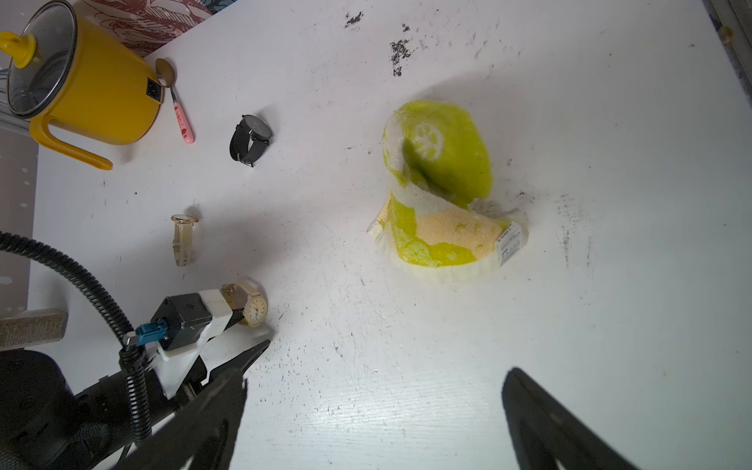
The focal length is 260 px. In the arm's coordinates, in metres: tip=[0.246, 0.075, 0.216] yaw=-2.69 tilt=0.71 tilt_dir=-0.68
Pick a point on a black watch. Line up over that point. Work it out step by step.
Black watch: at (252, 131)
Where the gripper would land: (441, 314)
Error right in the picture: about -0.235 m
Error up in the picture: about 0.216 m
Picture right, in the arm's axes = (cos(yaw), sin(yaw)) = (cos(-2.69), sin(-2.69)) = (-0.900, -0.436)
Picture up, in the arm's axes = (-sin(yaw), cos(yaw)) = (0.436, -0.900)
Move = error right * picture right + error up * picture up = -0.235 * (-0.900, -0.436) + 0.216 * (0.436, -0.900) = (0.306, -0.092) m
New position = tip + move = (0.246, 0.075) + (0.306, -0.092) = (0.552, -0.017) m
Length of the move = sqrt(0.306^2 + (-0.092)^2) = 0.320 m
Lined up before the move (within 0.02 m)? 0.320 >= 0.02, so no
